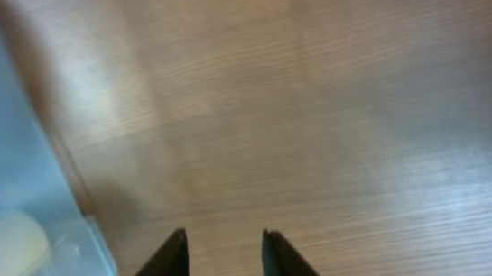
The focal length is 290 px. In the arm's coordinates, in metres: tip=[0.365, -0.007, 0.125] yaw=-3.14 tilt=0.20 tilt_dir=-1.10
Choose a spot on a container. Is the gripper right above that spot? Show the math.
Container: pixel (5, 178)
Where the gripper would land: (250, 138)
Offset right in the image ≈ -0.218 m
Offset up in the image ≈ -0.046 m
Image right, in the arm's axes = (cos(yaw), sin(yaw)) = (cos(-3.14), sin(-3.14)) = (-1.000, -0.002)
Image up, in the arm's axes = (-sin(yaw), cos(yaw)) = (0.002, -1.000)
Move = offset right × image right + offset up × image up = -0.218 × (-1.000, -0.002) + (-0.046) × (0.002, -1.000) = (0.218, 0.046) m
Goal = tip + move = (0.365, -0.007) + (0.218, 0.046) = (0.583, 0.039) m
Length of the move = √(0.218² + 0.046²) = 0.223 m
Lined up (within 0.02 m)? 0.223 ≥ 0.02, so no
